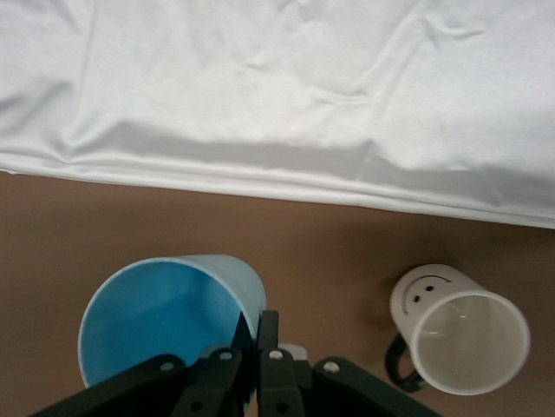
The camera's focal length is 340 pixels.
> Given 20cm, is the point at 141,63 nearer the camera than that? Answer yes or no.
no
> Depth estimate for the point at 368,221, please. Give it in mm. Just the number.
345
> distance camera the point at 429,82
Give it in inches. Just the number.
12.5
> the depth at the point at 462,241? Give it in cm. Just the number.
34.3
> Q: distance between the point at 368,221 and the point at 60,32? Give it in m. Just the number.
0.361
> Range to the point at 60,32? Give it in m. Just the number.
0.330
